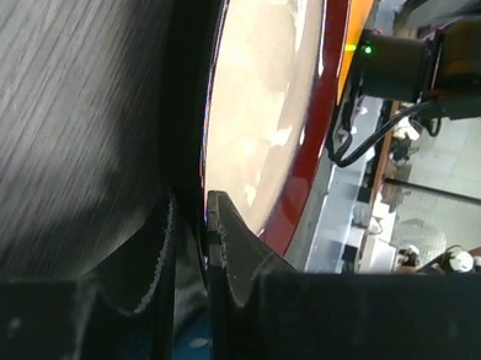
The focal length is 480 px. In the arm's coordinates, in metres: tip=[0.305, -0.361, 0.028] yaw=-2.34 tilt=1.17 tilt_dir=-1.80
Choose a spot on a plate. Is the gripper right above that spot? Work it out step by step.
Plate: pixel (272, 58)
Spot straight below the gripper: (153, 183)
Error right in the picture: about 0.090 m
Error up in the picture: about 0.023 m
Picture right, in the arm's axes = (cos(yaw), sin(yaw)) = (cos(-2.34), sin(-2.34)) = (-0.696, -0.718)
Picture up, in the arm's axes = (-sin(yaw), cos(yaw)) = (0.718, -0.696)
Move = error right * picture right + error up * picture up = 0.090 * (-0.696, -0.718) + 0.023 * (0.718, -0.696) = (-0.046, -0.081) m
Goal = tip + move = (0.305, -0.361) + (-0.046, -0.081) = (0.259, -0.442) m
Length of the move = sqrt((-0.046)^2 + (-0.081)^2) = 0.093 m
Lined up (within 0.02 m)? 0.093 >= 0.02, so no
